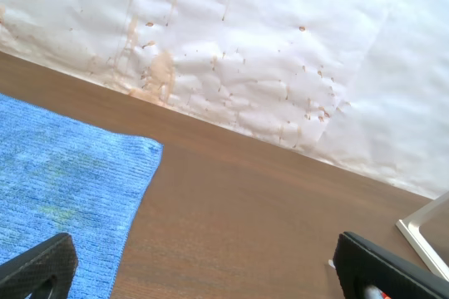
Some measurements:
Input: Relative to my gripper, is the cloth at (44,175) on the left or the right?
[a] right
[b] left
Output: [b] left
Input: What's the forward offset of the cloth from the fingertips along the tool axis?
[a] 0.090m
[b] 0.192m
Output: [b] 0.192m
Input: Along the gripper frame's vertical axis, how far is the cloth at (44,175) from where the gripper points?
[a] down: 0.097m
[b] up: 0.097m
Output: [a] down: 0.097m
